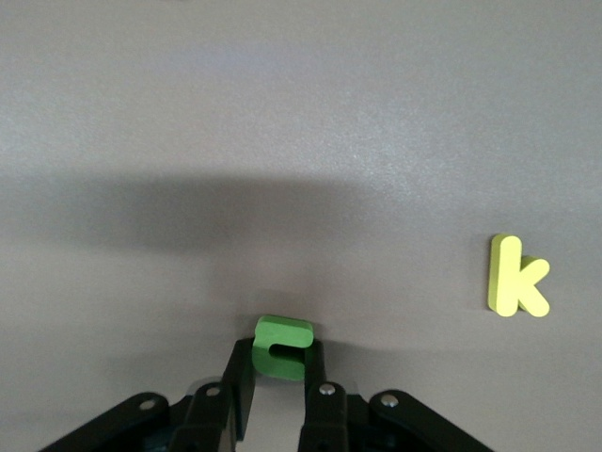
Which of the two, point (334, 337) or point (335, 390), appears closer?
point (335, 390)

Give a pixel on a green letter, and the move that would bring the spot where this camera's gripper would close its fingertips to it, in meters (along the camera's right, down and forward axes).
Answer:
(282,347), offset (0.002, -0.009, -0.008)

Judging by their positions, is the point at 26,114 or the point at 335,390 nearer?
the point at 335,390

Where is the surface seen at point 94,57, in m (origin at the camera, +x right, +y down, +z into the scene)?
(-0.082, -0.067, 0.142)

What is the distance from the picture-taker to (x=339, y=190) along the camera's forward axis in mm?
148

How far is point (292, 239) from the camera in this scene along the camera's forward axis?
15.0 cm

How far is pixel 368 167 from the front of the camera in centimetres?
14.7

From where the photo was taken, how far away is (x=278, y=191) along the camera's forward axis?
0.148 metres

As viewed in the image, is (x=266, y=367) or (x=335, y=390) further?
(x=266, y=367)

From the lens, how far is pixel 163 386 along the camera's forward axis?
0.157m

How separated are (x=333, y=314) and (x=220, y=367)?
5.4 centimetres

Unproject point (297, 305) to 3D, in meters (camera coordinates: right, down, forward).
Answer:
(-0.002, 0.033, 0.154)

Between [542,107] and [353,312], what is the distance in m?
0.113

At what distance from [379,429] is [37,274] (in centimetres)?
14.6

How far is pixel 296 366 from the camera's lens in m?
0.147

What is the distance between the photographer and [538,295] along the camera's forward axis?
145mm

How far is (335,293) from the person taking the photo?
15.3 centimetres

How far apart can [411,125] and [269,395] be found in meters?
0.129
